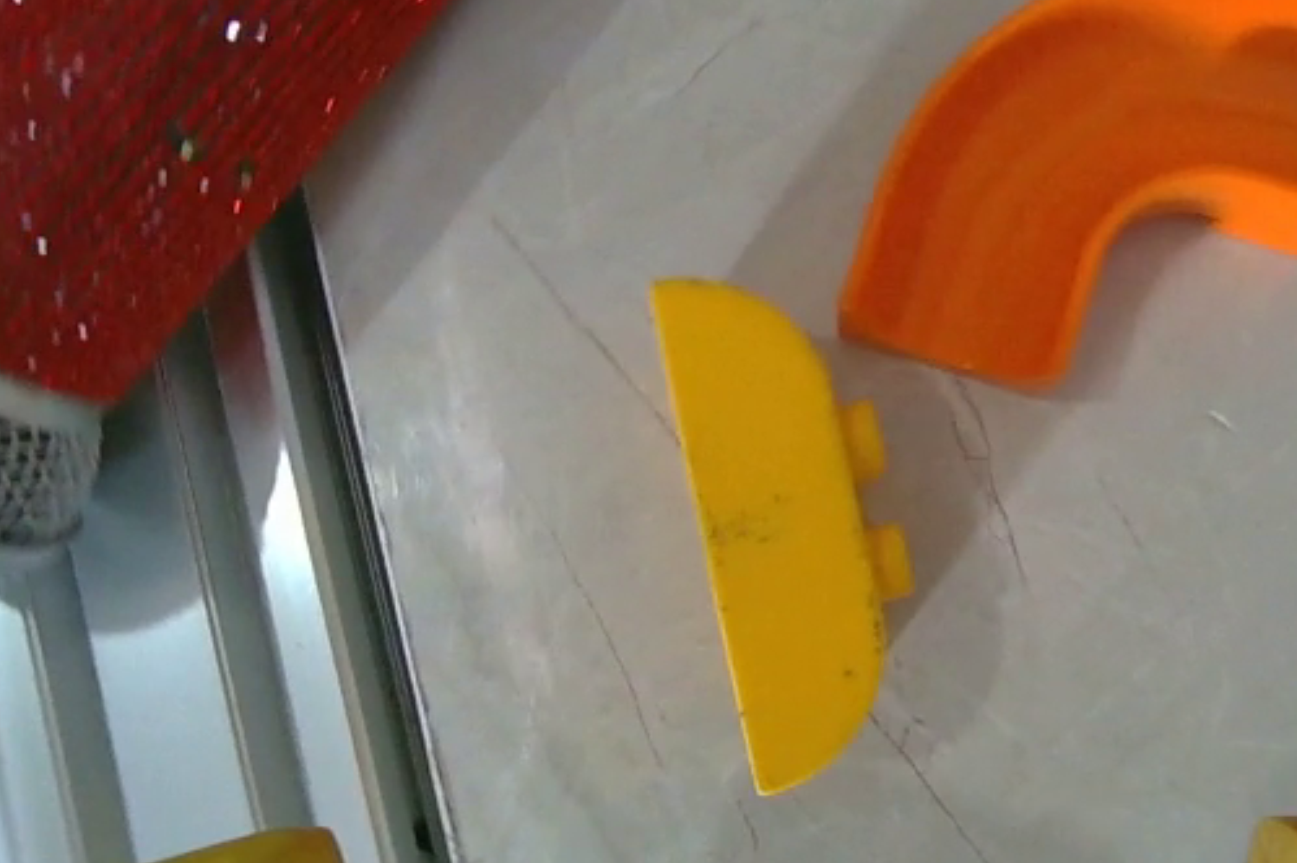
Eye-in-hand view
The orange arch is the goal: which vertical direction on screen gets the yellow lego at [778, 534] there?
up
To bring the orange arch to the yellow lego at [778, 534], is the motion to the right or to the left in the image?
left
